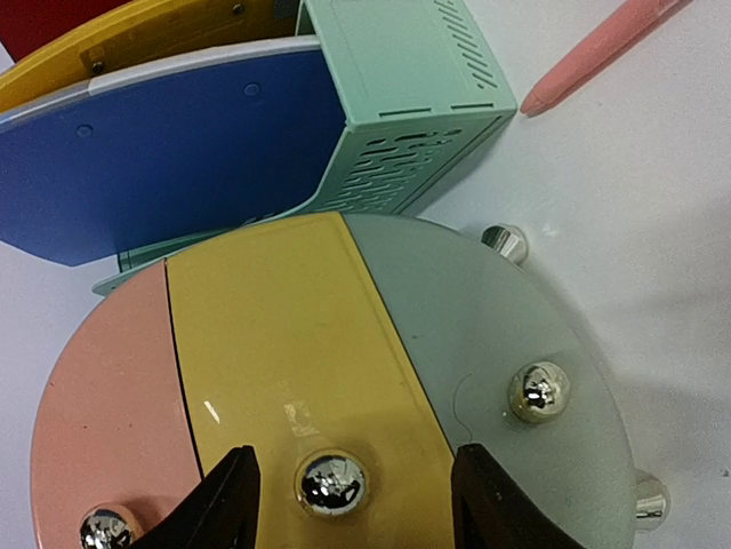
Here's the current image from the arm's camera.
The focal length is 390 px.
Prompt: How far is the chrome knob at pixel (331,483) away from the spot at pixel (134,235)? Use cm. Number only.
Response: 28.9

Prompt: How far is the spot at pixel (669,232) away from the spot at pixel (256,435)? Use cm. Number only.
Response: 16.2

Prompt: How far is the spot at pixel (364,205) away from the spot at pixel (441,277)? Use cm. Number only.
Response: 13.2

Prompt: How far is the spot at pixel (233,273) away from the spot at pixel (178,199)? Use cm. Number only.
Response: 15.6

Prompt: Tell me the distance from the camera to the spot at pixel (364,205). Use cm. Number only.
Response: 27.7

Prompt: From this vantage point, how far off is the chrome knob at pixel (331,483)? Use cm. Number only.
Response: 9.8

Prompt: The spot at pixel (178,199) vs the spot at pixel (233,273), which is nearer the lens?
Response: spot at pixel (233,273)

